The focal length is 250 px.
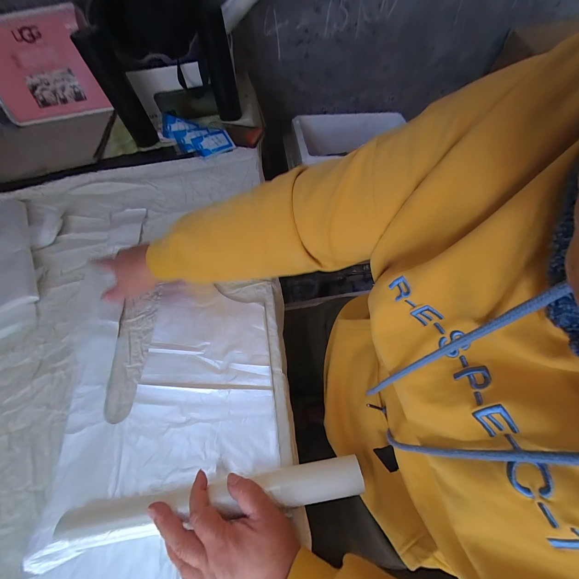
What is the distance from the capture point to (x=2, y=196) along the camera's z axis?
1.932 ft

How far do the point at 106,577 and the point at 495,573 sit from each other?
1.295 feet

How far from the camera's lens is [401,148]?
0.200 m

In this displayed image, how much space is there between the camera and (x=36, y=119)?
0.745 meters

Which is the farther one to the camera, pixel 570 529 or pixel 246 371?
pixel 246 371

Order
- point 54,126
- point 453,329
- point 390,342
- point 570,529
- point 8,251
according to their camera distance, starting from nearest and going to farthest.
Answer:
point 570,529
point 453,329
point 390,342
point 8,251
point 54,126

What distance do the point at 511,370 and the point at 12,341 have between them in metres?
0.683

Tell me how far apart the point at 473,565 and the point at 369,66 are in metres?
1.151

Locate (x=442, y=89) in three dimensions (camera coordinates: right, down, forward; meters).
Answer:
(0.534, -0.697, 0.884)

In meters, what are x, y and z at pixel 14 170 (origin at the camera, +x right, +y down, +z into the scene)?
(-0.739, -0.318, 0.682)

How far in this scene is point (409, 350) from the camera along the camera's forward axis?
235 millimetres

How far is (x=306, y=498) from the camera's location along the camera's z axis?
0.294 meters

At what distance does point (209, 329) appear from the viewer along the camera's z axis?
0.425 meters

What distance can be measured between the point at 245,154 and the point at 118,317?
45.2 cm

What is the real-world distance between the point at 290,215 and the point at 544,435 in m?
0.272

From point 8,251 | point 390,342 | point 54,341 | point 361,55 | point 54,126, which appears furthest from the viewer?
point 361,55

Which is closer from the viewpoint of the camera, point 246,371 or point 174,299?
point 246,371

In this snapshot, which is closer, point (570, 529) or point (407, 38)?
point (570, 529)

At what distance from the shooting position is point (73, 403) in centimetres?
37.9

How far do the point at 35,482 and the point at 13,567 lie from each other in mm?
83

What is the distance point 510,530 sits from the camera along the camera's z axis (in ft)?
0.528

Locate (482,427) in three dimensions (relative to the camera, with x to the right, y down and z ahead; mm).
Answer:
(136, 97, 179)

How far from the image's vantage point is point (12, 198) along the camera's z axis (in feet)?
1.918
